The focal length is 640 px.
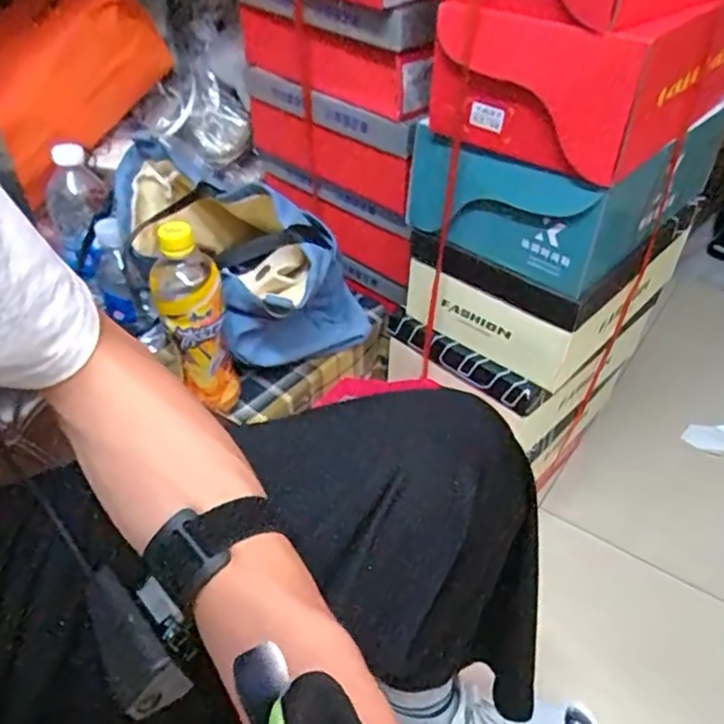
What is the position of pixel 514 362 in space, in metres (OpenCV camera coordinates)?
(0.167, 0.000, 0.700)

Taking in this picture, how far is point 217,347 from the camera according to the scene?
0.65 m

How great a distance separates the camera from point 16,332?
296mm

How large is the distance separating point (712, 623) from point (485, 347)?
0.51 m

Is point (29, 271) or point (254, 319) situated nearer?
point (29, 271)

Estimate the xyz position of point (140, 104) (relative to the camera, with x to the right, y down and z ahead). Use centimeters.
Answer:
(-32.1, -37.2, 93.4)

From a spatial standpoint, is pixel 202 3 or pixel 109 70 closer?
pixel 109 70

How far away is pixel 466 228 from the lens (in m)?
0.67

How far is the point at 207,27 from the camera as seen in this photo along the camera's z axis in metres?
1.04

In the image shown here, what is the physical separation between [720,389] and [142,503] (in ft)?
3.78

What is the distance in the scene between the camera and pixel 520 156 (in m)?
0.58

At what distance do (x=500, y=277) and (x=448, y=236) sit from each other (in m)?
0.07

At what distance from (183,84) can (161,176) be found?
0.27 meters

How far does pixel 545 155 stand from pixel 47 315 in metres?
0.43

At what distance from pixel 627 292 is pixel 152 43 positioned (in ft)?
2.37

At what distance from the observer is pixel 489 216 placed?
638mm

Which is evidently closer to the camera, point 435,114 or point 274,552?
point 274,552

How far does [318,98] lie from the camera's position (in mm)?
807

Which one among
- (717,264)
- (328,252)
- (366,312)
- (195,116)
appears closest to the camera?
(328,252)

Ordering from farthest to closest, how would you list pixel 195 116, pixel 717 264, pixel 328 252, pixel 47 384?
pixel 717 264, pixel 195 116, pixel 328 252, pixel 47 384

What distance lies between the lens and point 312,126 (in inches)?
33.29

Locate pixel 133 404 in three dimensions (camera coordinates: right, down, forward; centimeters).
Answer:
(-11.9, 2.2, 32.8)

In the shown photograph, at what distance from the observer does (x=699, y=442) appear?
3.551 ft
